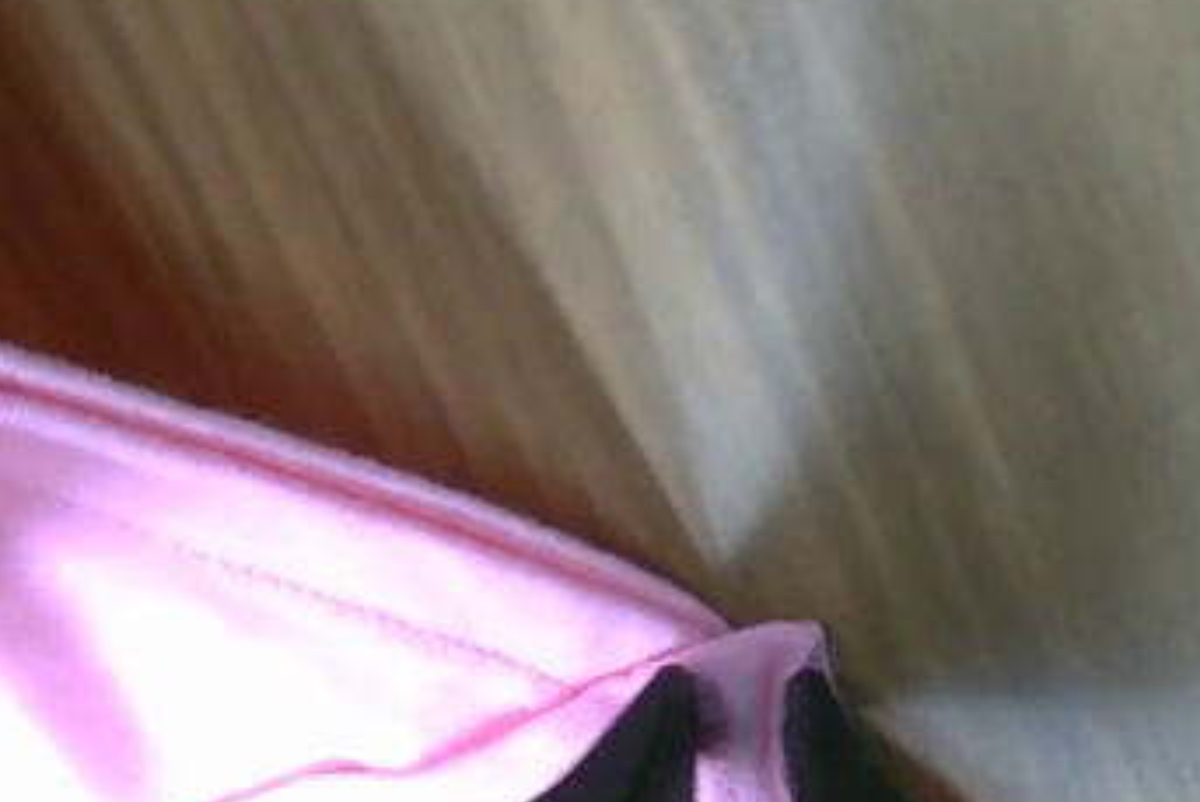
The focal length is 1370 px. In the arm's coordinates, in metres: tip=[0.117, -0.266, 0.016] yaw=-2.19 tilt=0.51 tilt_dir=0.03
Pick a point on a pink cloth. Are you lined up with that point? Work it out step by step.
Pink cloth: pixel (40, 646)
Where the gripper would land: (742, 673)
Error right in the picture ≈ -0.089 m
Error up in the picture ≈ -0.007 m
Picture right, in the arm's axes = (cos(yaw), sin(yaw)) = (cos(-2.19), sin(-2.19)) = (-0.580, -0.814)
Picture up, in the arm's axes = (-sin(yaw), cos(yaw)) = (0.814, -0.580)
Move = error right × picture right + error up × picture up = -0.089 × (-0.580, -0.814) + (-0.007) × (0.814, -0.580) = (0.046, 0.077) m
Goal = tip + move = (0.117, -0.266) + (0.046, 0.077) = (0.163, -0.189) m
Length of the move = √(0.046² + 0.077²) = 0.090 m
Lined up (within 0.02 m)? 0.090 ≥ 0.02, so no
